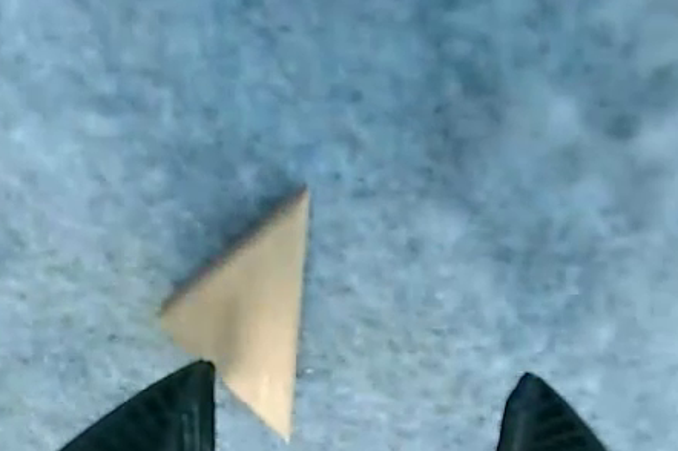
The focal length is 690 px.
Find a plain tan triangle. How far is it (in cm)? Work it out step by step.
Position in the image: (235, 316)
Edges: (165, 303), (300, 315)
Size in pixels = √((300 − 165)² + (315 − 303)²) = 136 px
Real size ≈ 2.3 cm
Depth = focal length × real size / size in pixels = 690 × 2.3 / 136 = 11.7 cm
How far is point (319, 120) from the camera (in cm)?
11.0
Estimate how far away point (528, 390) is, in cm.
11.1
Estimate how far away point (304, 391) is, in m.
0.13
